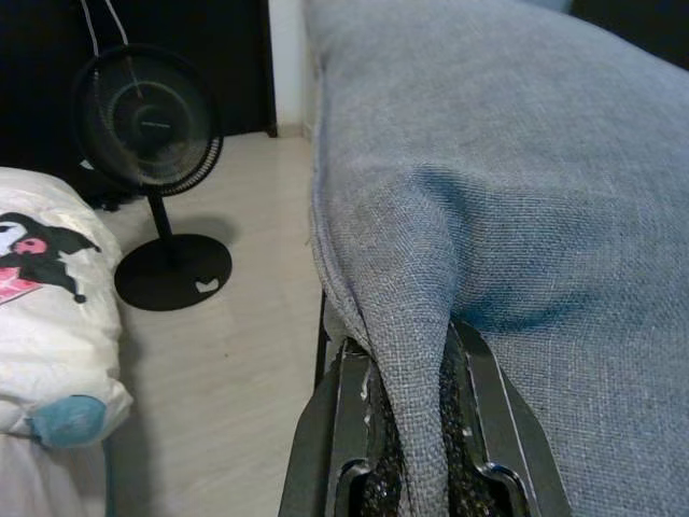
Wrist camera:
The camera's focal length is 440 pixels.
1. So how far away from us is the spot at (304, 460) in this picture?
6.8 cm from the camera.
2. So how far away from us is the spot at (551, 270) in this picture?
10.7 cm from the camera.
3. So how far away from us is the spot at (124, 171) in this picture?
98.1 cm from the camera.
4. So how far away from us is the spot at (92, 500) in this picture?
58.1 cm from the camera.
